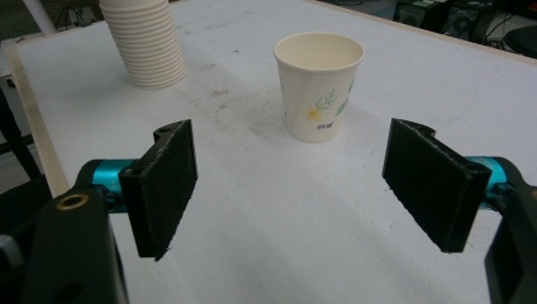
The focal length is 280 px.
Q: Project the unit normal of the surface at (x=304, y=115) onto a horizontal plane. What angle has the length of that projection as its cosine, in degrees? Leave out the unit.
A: 6
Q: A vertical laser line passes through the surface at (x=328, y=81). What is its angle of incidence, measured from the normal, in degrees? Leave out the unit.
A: 81
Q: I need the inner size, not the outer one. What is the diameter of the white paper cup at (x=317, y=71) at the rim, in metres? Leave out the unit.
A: 0.06
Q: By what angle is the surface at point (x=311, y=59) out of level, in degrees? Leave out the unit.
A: 73
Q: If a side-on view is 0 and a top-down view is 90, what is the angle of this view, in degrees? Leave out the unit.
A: 44
